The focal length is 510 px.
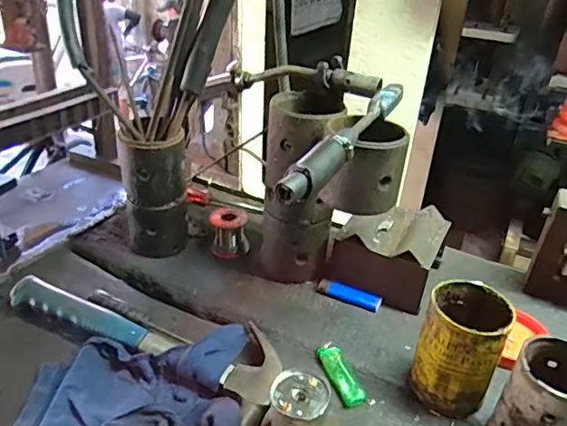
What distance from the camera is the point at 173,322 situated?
60.5cm

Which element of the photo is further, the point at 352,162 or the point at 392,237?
the point at 392,237

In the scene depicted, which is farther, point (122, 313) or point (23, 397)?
point (122, 313)

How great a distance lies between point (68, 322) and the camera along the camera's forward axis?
58.5cm

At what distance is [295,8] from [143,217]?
206.0 cm

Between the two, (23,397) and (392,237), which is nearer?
(23,397)

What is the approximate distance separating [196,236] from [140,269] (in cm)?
9.6

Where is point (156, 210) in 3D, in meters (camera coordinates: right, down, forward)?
(-0.166, -0.003, 0.665)

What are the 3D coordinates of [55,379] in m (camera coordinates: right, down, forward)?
(-0.234, 0.171, 0.522)

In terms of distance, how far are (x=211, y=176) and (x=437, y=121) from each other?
545 mm

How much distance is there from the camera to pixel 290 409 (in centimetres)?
42.5

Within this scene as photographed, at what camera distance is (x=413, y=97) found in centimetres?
83.2

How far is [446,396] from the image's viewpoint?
49.6cm

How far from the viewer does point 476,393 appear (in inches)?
19.22

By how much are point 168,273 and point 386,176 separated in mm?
336

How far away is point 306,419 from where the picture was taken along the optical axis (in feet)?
1.368

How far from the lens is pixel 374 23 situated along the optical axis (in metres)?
0.805

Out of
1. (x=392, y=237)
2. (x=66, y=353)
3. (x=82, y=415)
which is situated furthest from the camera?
(x=392, y=237)

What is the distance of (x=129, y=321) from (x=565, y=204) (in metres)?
0.526

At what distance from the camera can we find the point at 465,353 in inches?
18.22

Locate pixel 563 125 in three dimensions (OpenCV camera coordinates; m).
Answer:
(0.474, -0.148, 0.860)

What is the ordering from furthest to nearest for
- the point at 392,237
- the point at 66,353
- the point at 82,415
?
the point at 392,237 > the point at 66,353 > the point at 82,415

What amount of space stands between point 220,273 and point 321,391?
29.8cm
